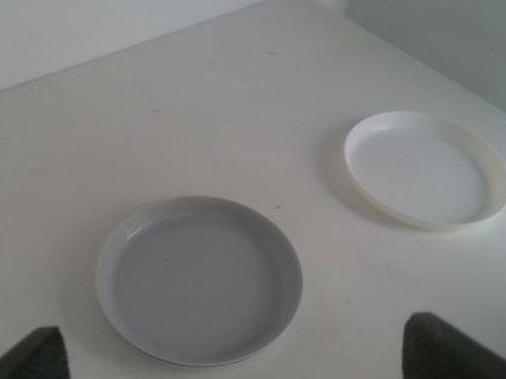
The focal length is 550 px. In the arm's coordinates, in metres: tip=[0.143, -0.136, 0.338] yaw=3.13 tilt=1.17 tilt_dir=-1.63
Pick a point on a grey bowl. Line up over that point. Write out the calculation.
Grey bowl: pixel (197, 279)
Going straight down, the gripper lands: below the picture
Error right in the picture ≈ 0.000 m
Error up in the picture ≈ 0.252 m
Picture right, in the arm's axes = (cos(yaw), sin(yaw)) = (cos(3.13), sin(3.13)) = (-1.000, 0.012)
Picture up, in the arm's axes = (-sin(yaw), cos(yaw)) = (-0.012, -1.000)
Move = error right × picture right + error up × picture up = 0.000 × (-1.000, 0.012) + 0.252 × (-0.012, -1.000) = (-0.003, -0.252) m
New position = tip + move = (0.143, -0.136) + (-0.003, -0.252) = (0.140, -0.388) m
Length of the move = √((-0.003)² + (-0.252)²) = 0.252 m
Lined up to begin with (within 0.02 m)? 0.252 ≥ 0.02, so no
